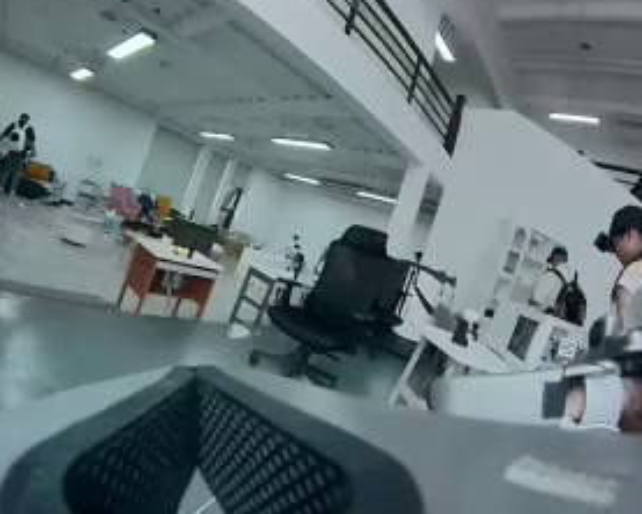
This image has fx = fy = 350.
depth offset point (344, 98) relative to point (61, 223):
-1.19 m
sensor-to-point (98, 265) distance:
3.62 m
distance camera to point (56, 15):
2.87 m
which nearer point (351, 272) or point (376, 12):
point (351, 272)
